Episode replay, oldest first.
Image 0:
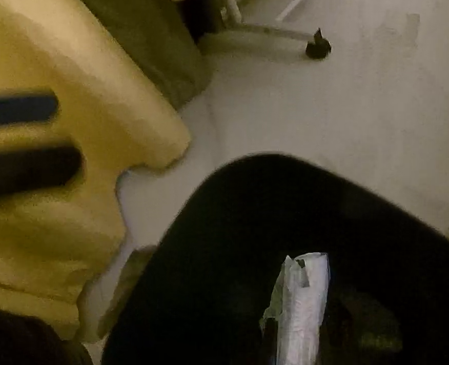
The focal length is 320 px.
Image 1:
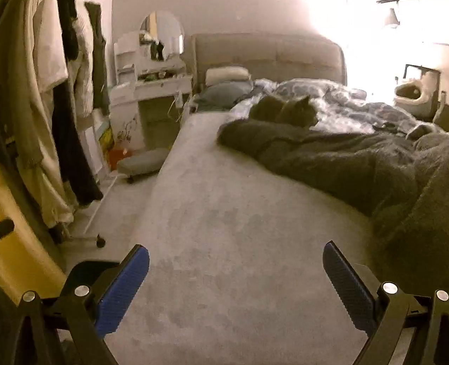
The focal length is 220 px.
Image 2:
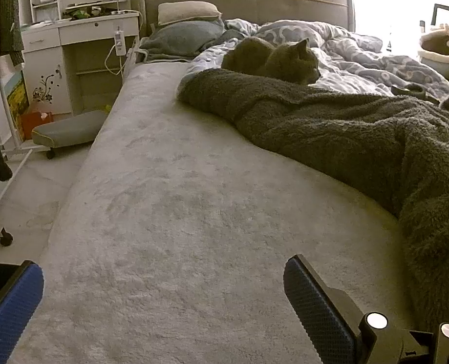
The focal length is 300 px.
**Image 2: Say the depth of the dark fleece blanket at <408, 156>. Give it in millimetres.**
Roughly 304 mm

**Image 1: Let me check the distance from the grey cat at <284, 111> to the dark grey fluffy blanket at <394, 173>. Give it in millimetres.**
Roughly 448 mm

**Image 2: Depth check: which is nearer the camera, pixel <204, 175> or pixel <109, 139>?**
Pixel <204, 175>

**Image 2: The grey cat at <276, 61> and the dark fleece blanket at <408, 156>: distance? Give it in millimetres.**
Roughly 399 mm

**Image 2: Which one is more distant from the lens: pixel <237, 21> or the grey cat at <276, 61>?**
Pixel <237, 21>

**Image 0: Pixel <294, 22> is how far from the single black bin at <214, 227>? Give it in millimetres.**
Roughly 626 mm

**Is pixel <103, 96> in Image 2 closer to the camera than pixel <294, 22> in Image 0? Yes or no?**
No

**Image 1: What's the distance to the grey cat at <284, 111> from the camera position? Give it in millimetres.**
Roughly 635 mm

